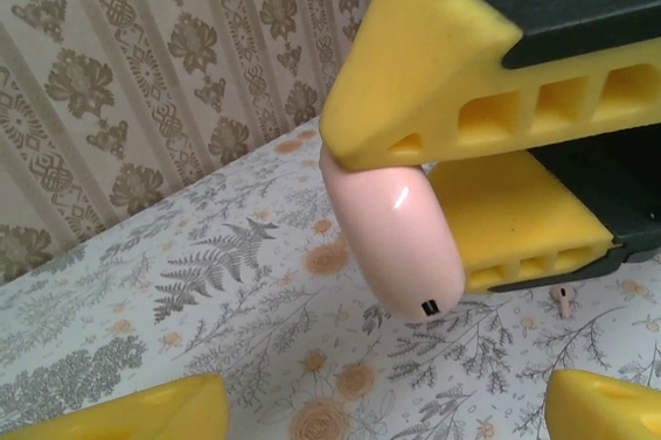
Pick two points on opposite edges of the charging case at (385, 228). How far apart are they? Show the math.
Physical span ≈ 1.9 cm
Endpoints: (349, 244), (439, 205)
Span in the image = √((439 − 349)² + (244 − 205)²) = 98 px
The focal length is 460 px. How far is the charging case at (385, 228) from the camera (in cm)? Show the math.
Distance = focal length × physical span ÷ span in the image = 460 × 1.9 ÷ 98 = 8.9 cm
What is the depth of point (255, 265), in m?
0.452
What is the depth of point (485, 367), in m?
0.327
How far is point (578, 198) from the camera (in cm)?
12.8
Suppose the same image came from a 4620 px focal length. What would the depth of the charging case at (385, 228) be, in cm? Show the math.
Distance = focal length × physical span ÷ span in the image = 4620 × 1.9 ÷ 98 = 89.6 cm
